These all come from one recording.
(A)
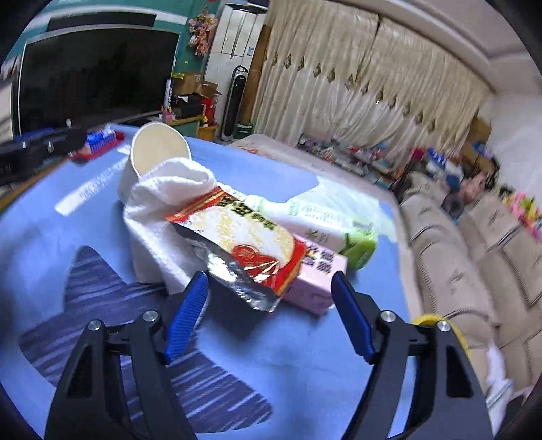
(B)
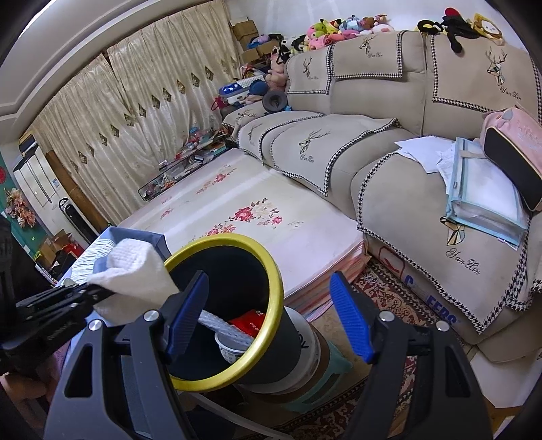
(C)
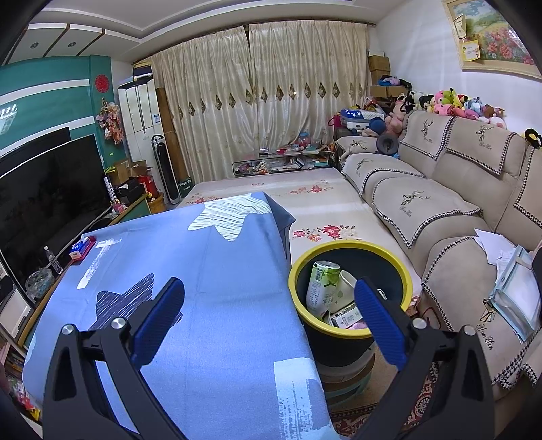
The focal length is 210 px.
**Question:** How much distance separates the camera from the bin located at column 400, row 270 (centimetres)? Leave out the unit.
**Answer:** 33.9

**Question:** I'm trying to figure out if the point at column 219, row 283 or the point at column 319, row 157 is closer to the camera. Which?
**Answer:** point at column 219, row 283

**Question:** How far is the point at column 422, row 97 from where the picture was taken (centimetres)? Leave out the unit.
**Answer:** 133.9

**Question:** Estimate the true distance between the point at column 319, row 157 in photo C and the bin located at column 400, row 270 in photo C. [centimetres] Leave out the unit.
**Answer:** 235.0

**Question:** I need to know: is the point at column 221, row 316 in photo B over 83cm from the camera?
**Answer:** no

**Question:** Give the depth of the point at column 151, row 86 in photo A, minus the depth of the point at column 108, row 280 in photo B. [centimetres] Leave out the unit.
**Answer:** 122.4

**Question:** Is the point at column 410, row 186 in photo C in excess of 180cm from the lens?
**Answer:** no

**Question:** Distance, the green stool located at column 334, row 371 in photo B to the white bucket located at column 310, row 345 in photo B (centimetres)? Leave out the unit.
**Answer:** 18.4

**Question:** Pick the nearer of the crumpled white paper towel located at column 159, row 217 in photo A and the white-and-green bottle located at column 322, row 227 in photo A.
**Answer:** crumpled white paper towel

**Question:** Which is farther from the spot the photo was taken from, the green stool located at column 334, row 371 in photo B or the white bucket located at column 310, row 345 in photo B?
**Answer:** green stool

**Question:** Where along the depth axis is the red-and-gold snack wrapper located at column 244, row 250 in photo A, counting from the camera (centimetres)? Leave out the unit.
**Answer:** 14.5

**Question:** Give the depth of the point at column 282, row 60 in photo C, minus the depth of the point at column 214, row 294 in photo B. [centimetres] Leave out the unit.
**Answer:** 176.6

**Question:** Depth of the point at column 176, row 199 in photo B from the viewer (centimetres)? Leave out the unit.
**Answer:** 185.3

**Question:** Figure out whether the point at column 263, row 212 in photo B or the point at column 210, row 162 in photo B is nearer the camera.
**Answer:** point at column 263, row 212 in photo B

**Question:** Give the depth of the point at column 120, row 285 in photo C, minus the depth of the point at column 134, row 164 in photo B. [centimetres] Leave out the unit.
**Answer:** -196.4

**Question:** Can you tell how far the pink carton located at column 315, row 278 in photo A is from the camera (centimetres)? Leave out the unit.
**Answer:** 16.7

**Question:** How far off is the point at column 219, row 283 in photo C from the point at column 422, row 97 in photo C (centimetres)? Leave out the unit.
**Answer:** 230.3

